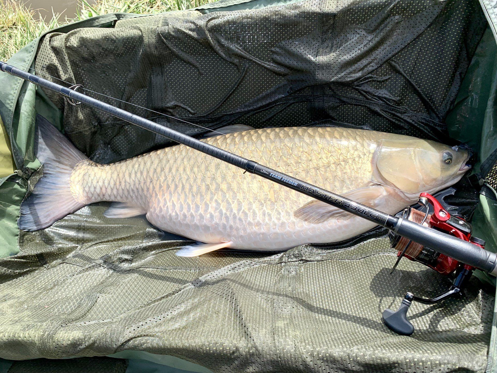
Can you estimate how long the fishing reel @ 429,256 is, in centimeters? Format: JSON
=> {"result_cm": 18.0}
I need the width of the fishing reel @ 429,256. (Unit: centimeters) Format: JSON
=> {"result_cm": 12.0}
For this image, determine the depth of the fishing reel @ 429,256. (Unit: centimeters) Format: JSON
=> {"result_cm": 63.4}
